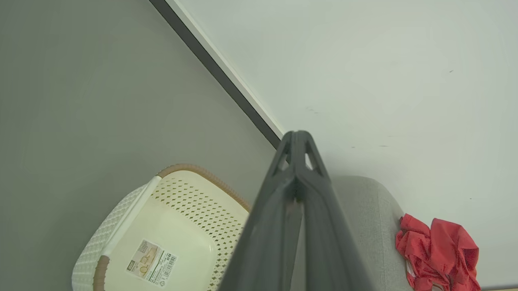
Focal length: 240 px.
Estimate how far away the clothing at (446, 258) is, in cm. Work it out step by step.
Real span ≈ 16.5 cm
Opposite edges: (404, 258), (478, 258)
Span in pixels = 478 − 404 = 74 px
Depth = focal length × real span ÷ span in pixels = 240 × 16.5 ÷ 74 = 53.5 cm
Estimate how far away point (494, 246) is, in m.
1.043
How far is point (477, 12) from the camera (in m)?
0.520
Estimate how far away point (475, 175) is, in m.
0.806
